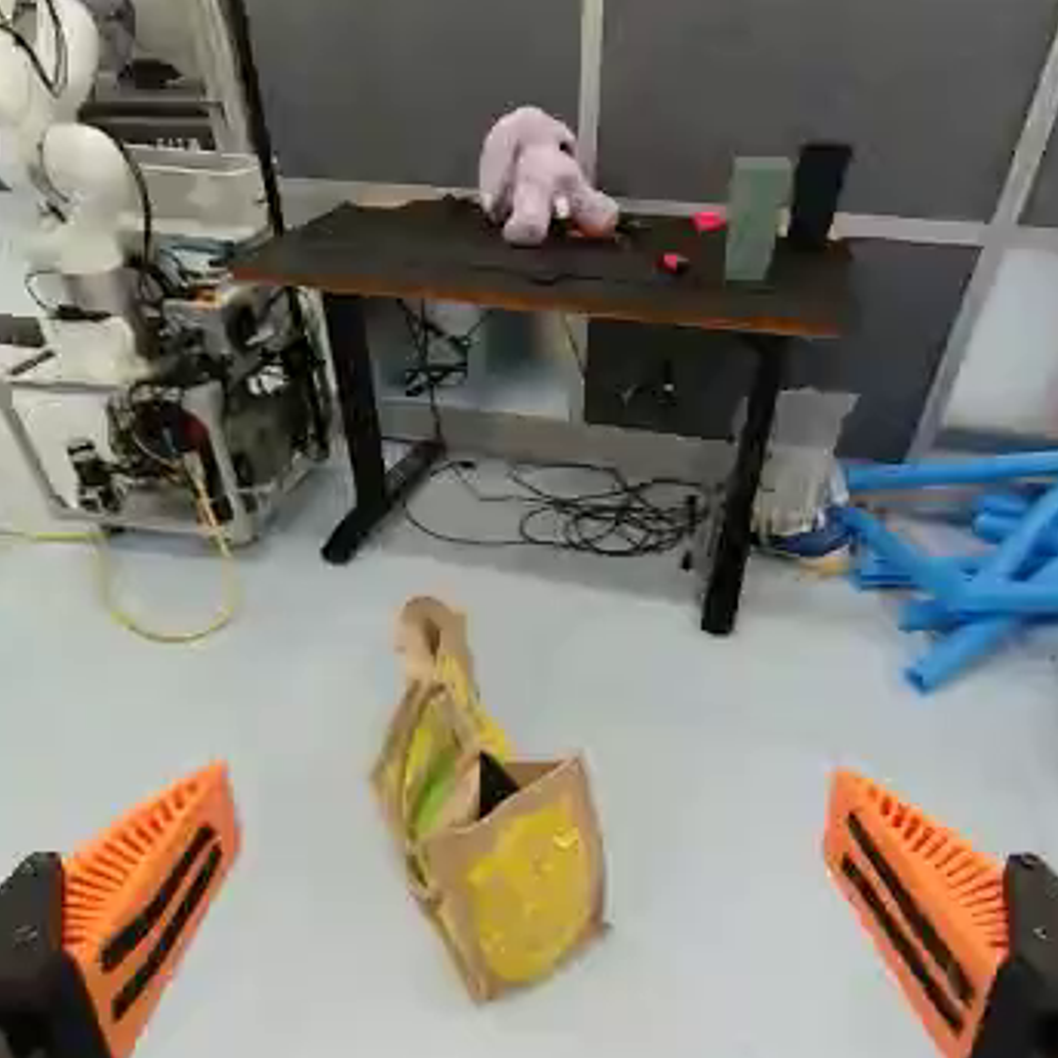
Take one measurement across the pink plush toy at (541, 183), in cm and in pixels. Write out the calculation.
Physical size ~ 21.6 cm
Edge pixels: (485, 218), (580, 160)
Size in pixels = sqrt((580 - 485)**2 + (218 - 160)**2) = 111 px
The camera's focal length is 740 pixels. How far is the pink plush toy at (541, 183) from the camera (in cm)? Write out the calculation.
Distance = focal length * physical size / size in pixels = 740 * 21.6 / 111 = 144.0 cm
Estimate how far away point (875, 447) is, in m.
1.805
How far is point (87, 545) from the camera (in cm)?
178.0
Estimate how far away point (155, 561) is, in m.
1.731
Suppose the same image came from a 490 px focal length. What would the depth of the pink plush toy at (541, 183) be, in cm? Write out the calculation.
Distance = focal length * physical size / size in pixels = 490 * 21.6 / 111 = 95.4 cm
